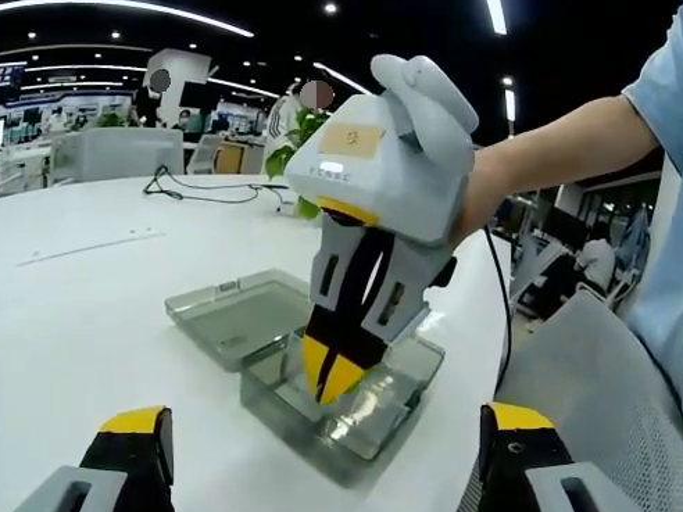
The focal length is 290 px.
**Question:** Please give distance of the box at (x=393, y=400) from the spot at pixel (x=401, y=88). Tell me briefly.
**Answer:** They're about 25.3 cm apart.

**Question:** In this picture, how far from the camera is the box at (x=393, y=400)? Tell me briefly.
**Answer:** Depth: 25.0 cm.

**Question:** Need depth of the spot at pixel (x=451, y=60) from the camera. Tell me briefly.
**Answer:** About 338.9 cm from the camera.

